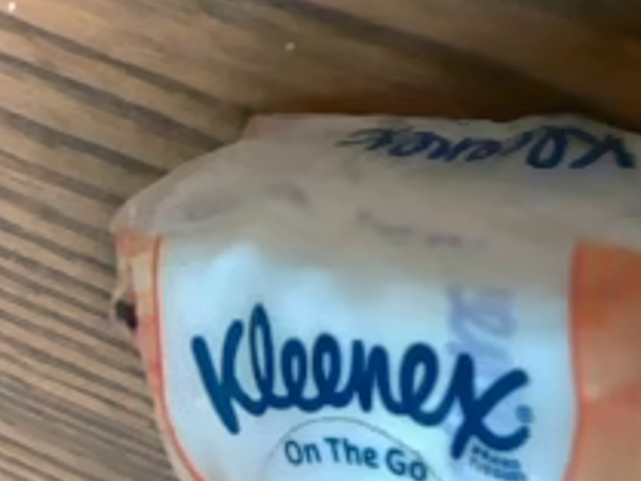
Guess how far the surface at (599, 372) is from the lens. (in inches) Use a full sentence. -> The range from the camera to the surface at (599, 372) is 2.6 inches.
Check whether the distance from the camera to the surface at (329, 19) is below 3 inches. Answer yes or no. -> No.
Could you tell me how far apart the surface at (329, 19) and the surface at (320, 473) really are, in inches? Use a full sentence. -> Measured in 3D, the distance from the surface at (329, 19) to the surface at (320, 473) is 1.6 inches.
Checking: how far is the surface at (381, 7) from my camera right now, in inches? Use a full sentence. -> The camera depth at the surface at (381, 7) is 3.5 inches.
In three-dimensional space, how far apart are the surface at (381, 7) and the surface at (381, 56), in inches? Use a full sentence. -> Taking depth into account, the surface at (381, 7) and the surface at (381, 56) are 0.2 inches apart.
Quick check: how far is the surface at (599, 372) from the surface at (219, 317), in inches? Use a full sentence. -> Measured point to point, the surface at (599, 372) and the surface at (219, 317) are 1.1 inches apart.
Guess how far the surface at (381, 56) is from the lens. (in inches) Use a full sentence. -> In this image, the depth of the surface at (381, 56) is roughly 3.6 inches.
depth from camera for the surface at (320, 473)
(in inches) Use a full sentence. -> In this image, the depth of the surface at (320, 473) is roughly 2.9 inches.
